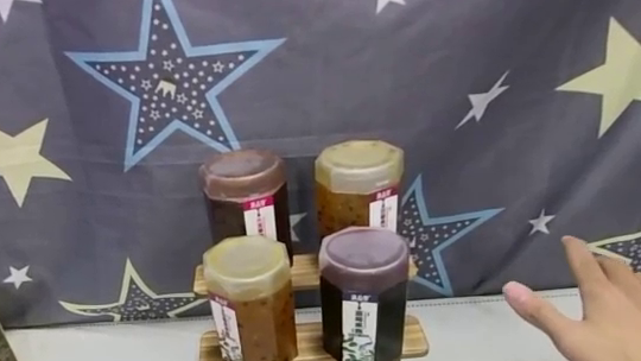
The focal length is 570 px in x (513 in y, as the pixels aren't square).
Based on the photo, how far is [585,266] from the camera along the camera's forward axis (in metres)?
0.456

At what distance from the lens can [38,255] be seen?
0.627 meters

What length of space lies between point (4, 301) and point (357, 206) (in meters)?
0.465

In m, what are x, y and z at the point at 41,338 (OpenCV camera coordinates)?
(-0.358, 0.223, 0.670)

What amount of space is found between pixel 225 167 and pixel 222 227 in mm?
56

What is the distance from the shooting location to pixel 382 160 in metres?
0.467

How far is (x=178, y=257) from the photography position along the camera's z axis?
0.605m

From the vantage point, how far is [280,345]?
0.454 metres

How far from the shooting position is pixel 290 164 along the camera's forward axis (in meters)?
0.571

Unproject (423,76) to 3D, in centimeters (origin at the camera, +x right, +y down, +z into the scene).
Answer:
(8.4, -9.5, 53.9)

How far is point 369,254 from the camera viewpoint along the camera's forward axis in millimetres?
430

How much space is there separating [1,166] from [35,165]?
34mm

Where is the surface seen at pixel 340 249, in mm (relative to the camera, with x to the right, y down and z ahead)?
(14, 58, 437)

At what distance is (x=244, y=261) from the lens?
1.376ft

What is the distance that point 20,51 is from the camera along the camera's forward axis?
52.5cm
